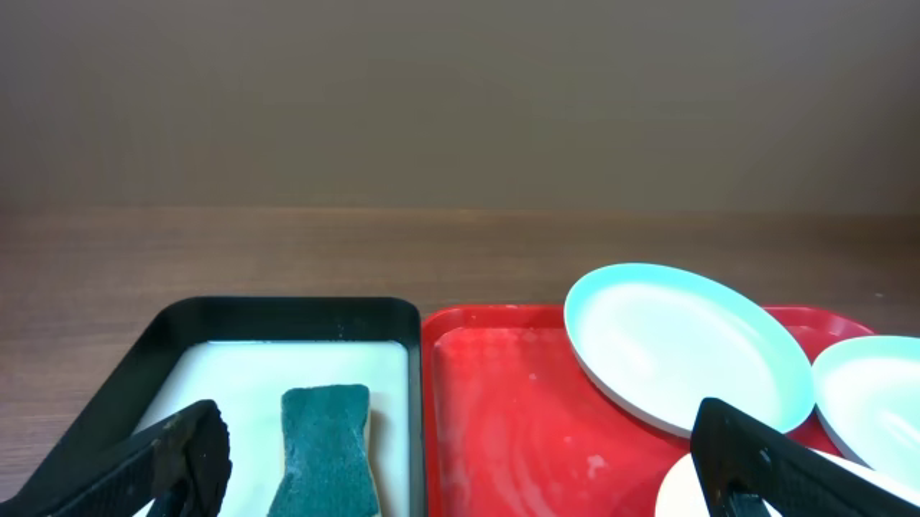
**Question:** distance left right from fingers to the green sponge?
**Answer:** left by 66 millimetres

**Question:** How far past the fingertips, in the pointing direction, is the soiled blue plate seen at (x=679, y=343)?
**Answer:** 248 millimetres

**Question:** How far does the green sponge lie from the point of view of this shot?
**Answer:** 233 millimetres

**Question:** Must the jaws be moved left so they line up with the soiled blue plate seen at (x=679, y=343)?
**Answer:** nope

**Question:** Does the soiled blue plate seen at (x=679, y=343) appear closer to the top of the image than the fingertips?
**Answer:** yep

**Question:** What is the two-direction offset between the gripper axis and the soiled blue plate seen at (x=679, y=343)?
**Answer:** right by 183 millimetres / down by 162 millimetres

